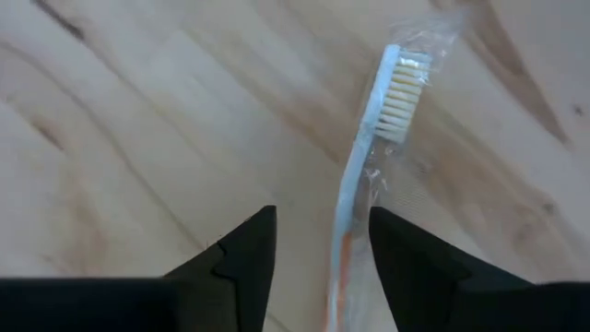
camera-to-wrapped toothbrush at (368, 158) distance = 0.11 m
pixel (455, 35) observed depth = 0.11 m
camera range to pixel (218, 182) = 0.11 m
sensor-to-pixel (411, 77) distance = 0.11 m
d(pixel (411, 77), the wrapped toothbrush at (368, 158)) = 0.03 m
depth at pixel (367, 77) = 0.11 m
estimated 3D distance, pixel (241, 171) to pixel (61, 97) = 0.07 m
